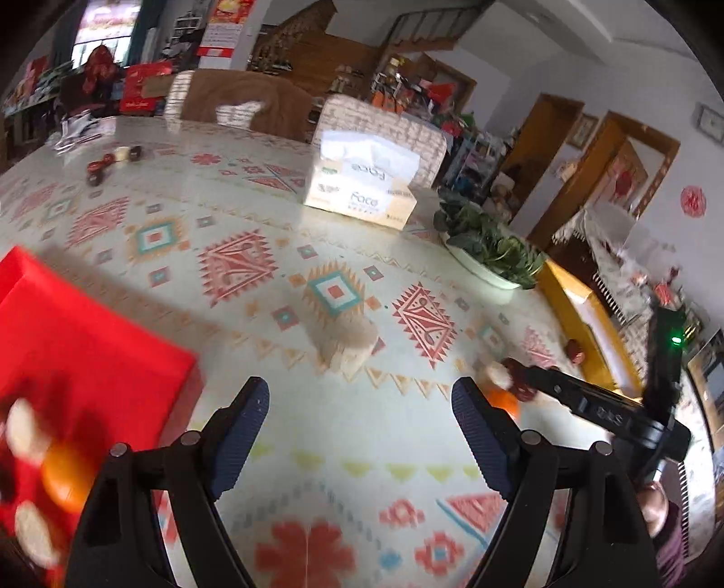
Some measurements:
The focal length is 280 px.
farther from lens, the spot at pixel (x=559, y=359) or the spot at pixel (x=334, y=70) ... The spot at pixel (x=334, y=70).
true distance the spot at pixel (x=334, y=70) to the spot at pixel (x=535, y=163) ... 110.2 in.
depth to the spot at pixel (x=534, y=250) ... 15.5 in.
